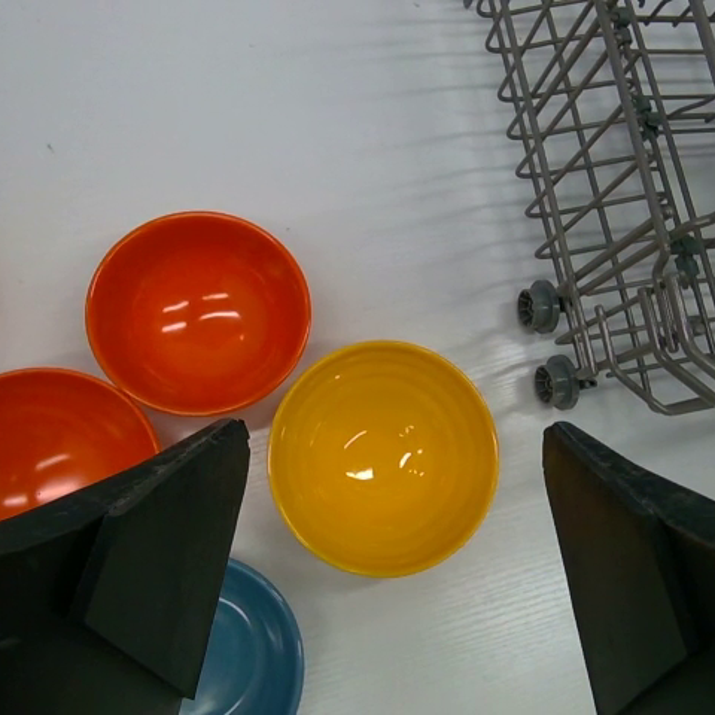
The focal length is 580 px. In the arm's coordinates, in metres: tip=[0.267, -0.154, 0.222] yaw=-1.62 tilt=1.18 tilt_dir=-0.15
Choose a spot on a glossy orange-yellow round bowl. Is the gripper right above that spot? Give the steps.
Glossy orange-yellow round bowl: at (383, 447)
Where the gripper would land: (337, 484)
Gap right in the picture: about 0.026 m
Gap up in the picture: about 0.021 m
Picture right, in the arm's axes = (cos(yaw), sin(yaw)) = (cos(-1.62), sin(-1.62)) = (-0.049, -0.999)
Picture up, in the arm's axes = (-sin(yaw), cos(yaw)) = (0.999, -0.049)
Move = gap right * picture right + gap up * picture up = 0.026 * (-0.049, -0.999) + 0.021 * (0.999, -0.049) = (0.020, -0.027) m
New position = tip + move = (0.267, -0.154) + (0.020, -0.027) = (0.287, -0.181) m
Distance to move = sqrt(0.020^2 + (-0.027)^2) = 0.034 m
Lined up (within 0.02 m)? 0.034 >= 0.02, so no
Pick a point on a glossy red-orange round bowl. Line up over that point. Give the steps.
Glossy red-orange round bowl: at (198, 298)
Where the gripper would land: (337, 484)
Gap right in the picture: about -0.081 m
Gap up in the picture: about 0.101 m
Picture right, in the arm's axes = (cos(yaw), sin(yaw)) = (cos(-1.62), sin(-1.62)) = (-0.049, -0.999)
Picture up, in the arm's axes = (-sin(yaw), cos(yaw)) = (0.999, -0.049)
Move = gap right * picture right + gap up * picture up = -0.081 * (-0.049, -0.999) + 0.101 * (0.999, -0.049) = (0.105, 0.076) m
New position = tip + move = (0.267, -0.154) + (0.105, 0.076) = (0.372, -0.078) m
Distance to move = sqrt(0.105^2 + 0.076^2) = 0.130 m
Already lined up (within 0.02 m)? 0.130 >= 0.02, so no
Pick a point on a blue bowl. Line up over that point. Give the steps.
Blue bowl: at (252, 674)
Where the gripper would land: (337, 484)
Gap right in the picture: about -0.040 m
Gap up in the picture: about -0.098 m
Picture right, in the arm's axes = (cos(yaw), sin(yaw)) = (cos(-1.62), sin(-1.62)) = (-0.049, -0.999)
Picture up, in the arm's axes = (-sin(yaw), cos(yaw)) = (0.999, -0.049)
Move = gap right * picture right + gap up * picture up = -0.040 * (-0.049, -0.999) + (-0.098) * (0.999, -0.049) = (-0.096, 0.045) m
New position = tip + move = (0.267, -0.154) + (-0.096, 0.045) = (0.171, -0.109) m
Distance to move = sqrt((-0.096)^2 + 0.045^2) = 0.106 m
Already lined up (within 0.02 m)? 0.106 >= 0.02, so no
